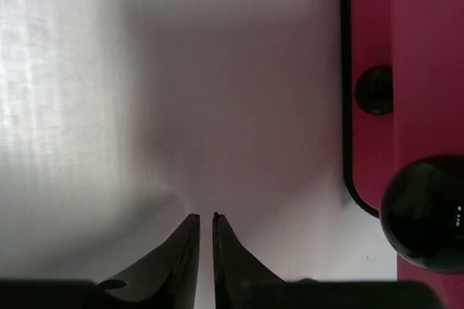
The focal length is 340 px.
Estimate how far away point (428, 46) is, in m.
0.080
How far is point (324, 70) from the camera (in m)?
0.227
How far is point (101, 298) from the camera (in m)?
0.040
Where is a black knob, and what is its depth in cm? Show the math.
Pixel: (440, 205)
Endpoints: (439, 156), (439, 270)
Apparent size = 270 - 156 = 114 px
Physical size ≈ 2.8 cm
Distance = focal length × physical size / apparent size = 340 × 2.8 / 114 = 8.4 cm
